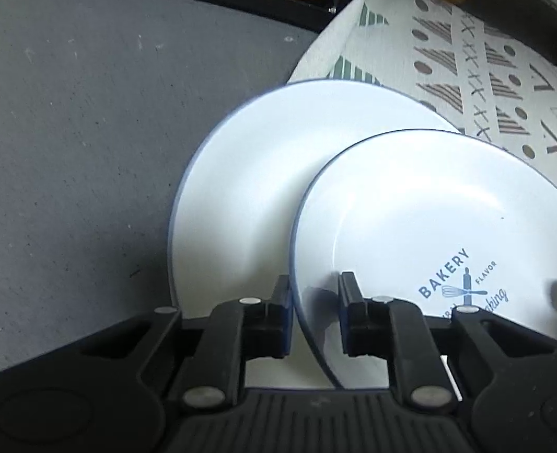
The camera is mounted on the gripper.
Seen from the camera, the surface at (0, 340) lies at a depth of 16.6 cm.
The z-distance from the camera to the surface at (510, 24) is 36.0 cm.
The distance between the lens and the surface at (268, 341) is 10.4 cm.
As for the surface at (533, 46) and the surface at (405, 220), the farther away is the surface at (533, 46).
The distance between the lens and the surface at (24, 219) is 18.8 cm.
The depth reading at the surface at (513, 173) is 18.2 cm.
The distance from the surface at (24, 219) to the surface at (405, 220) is 20.8 cm.
